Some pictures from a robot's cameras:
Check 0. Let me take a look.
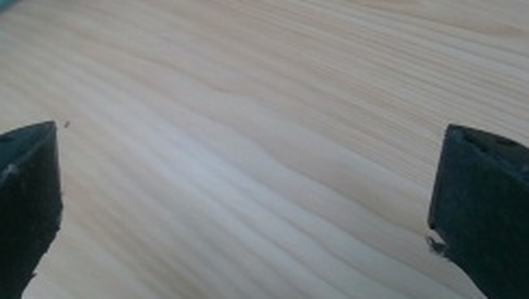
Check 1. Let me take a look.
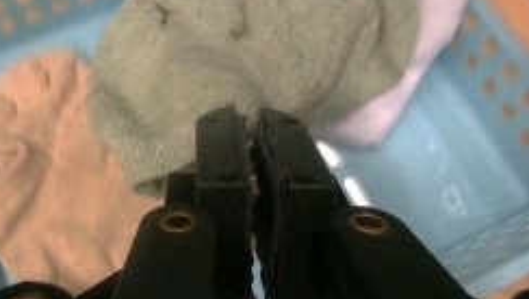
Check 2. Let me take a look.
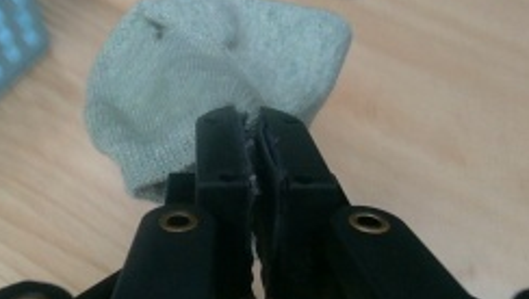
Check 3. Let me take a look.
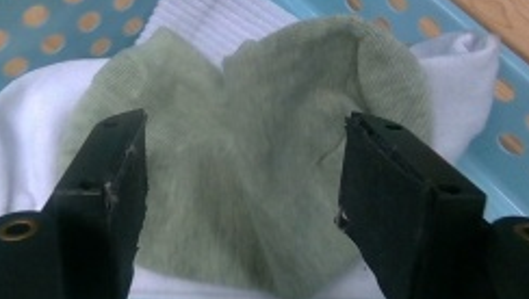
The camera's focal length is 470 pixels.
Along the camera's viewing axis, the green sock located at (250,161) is 14.3 centimetres out.
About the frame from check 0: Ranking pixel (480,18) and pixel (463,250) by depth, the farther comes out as pixel (480,18).
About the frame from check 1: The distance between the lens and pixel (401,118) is 26.0 centimetres.
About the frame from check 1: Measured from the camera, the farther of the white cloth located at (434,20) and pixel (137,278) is the white cloth located at (434,20).
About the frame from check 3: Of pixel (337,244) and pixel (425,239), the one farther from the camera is pixel (337,244).
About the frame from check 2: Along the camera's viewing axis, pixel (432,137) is 28.7 centimetres out.
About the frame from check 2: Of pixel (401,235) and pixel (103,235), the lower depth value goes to pixel (401,235).
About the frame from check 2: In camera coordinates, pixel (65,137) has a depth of 25.5 centimetres.
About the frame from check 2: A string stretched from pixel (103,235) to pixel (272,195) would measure 17.3 centimetres.
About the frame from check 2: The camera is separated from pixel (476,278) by 25.0 centimetres.
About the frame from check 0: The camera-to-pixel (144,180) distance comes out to 18.2 centimetres.
